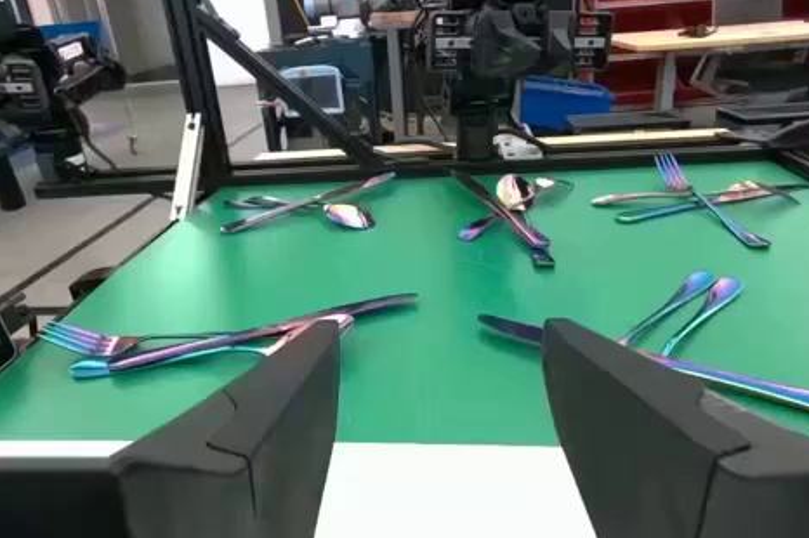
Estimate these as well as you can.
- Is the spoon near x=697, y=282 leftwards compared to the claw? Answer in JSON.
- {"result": false}
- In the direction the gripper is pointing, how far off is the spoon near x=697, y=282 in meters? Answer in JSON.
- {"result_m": 0.305}
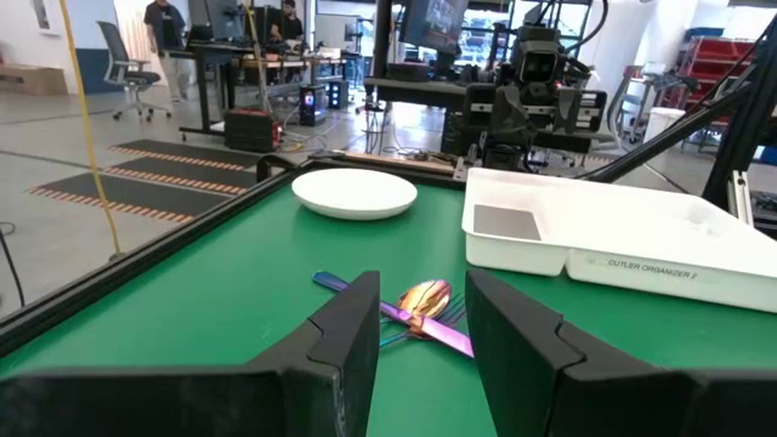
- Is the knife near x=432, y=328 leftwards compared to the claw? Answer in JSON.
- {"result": false}
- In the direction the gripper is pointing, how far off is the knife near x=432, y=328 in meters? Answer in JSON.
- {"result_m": 0.204}
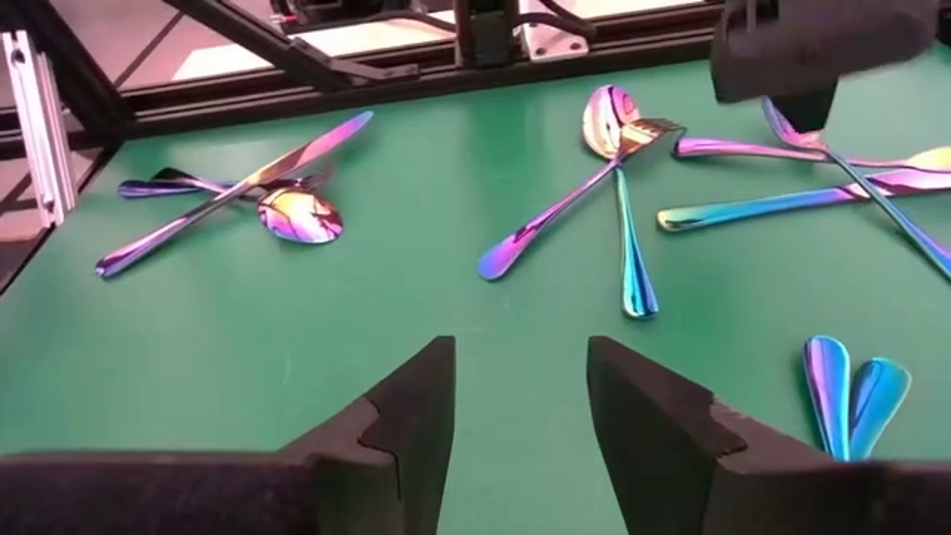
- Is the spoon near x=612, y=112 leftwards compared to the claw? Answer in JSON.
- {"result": false}
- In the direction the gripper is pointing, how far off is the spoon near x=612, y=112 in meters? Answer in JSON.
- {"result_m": 0.267}
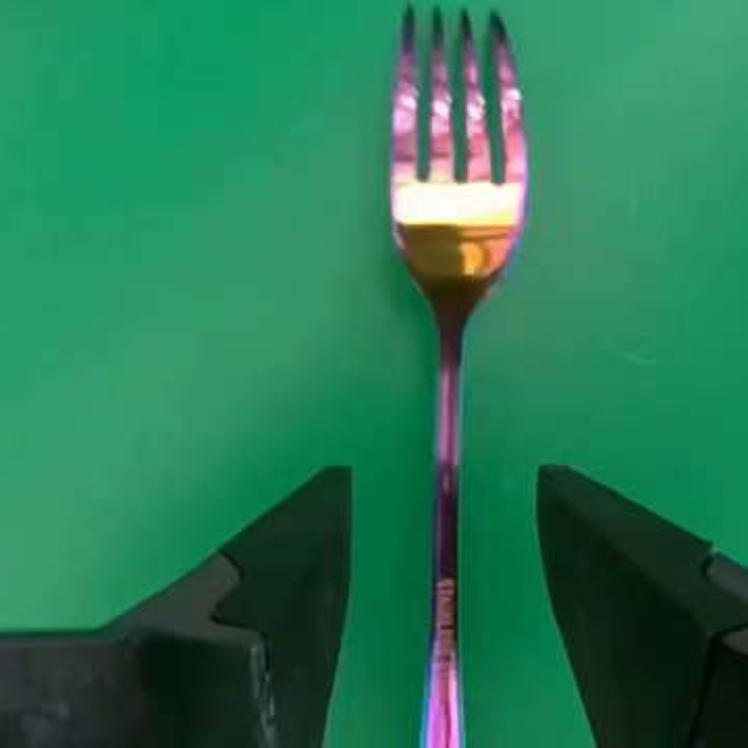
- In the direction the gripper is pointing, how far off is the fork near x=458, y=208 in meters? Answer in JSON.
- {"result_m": 0.034}
